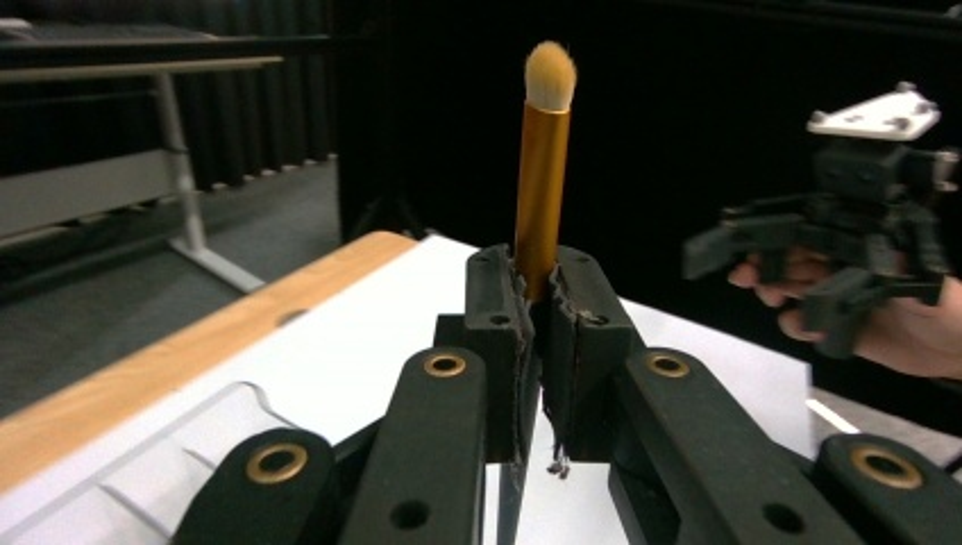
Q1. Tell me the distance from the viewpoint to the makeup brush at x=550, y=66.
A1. It's about 7.5 cm away.

